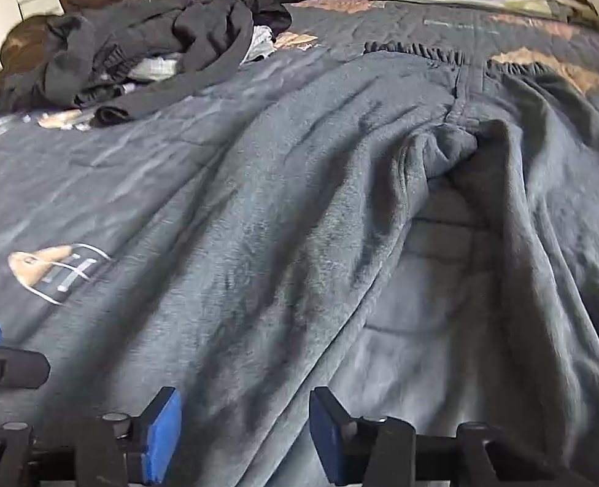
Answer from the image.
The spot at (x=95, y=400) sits 0.20 m from the camera.
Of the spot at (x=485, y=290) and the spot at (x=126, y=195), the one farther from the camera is the spot at (x=126, y=195).
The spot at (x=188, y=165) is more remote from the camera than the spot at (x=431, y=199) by 0.07 m.
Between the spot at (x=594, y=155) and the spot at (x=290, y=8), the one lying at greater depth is the spot at (x=290, y=8).
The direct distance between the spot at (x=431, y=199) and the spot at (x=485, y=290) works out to 0.10 m.
